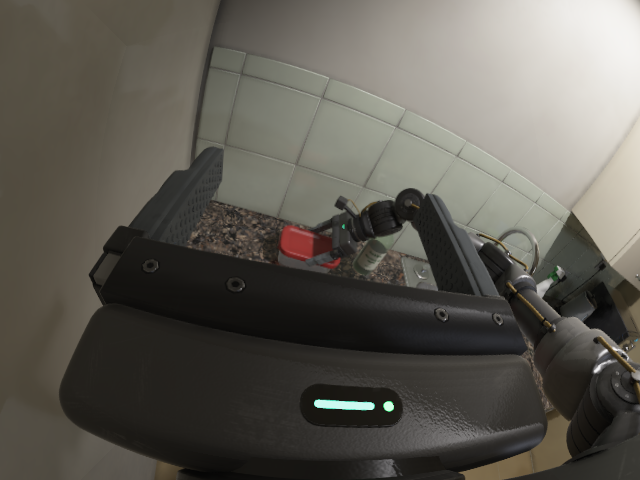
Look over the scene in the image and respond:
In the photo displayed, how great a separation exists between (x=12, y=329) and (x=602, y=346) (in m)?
0.64

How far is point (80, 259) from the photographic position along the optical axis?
30.1 centimetres

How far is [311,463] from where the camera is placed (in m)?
0.03

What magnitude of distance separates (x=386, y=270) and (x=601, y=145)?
93.5cm

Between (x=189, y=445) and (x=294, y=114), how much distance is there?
2.336ft

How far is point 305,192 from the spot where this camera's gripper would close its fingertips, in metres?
0.69

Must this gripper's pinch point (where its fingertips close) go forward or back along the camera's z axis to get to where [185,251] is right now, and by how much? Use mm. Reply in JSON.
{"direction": "back", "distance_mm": 87}

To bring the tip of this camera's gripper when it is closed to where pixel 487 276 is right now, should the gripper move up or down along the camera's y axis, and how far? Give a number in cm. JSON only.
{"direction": "down", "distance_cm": 4.5}

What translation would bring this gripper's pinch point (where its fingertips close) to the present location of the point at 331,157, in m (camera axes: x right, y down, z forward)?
(0.028, -0.191, 0.593)

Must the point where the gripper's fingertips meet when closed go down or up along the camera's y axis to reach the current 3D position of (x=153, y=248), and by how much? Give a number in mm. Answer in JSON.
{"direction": "down", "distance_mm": 32}

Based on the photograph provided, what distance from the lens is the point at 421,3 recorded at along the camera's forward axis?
45.0 cm

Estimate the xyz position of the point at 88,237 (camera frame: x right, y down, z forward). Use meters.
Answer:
(-0.330, -0.004, 0.315)

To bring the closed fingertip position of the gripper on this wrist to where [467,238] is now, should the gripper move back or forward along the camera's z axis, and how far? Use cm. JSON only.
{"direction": "back", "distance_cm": 2.7}

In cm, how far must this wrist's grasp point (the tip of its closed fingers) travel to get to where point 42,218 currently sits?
30.5

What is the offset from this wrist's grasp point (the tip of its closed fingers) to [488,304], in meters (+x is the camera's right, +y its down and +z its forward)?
(0.047, 0.049, -0.077)

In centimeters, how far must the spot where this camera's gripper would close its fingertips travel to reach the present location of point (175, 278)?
10.6

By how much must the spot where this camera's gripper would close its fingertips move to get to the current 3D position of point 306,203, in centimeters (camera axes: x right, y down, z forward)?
(-4.3, -8.0, 70.4)

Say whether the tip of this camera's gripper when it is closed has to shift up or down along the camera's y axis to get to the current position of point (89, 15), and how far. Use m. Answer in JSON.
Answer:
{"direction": "up", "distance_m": 0.195}

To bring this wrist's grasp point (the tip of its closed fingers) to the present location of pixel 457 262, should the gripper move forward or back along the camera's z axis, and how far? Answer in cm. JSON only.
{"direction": "back", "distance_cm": 3.9}

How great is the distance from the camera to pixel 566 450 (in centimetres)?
113.2
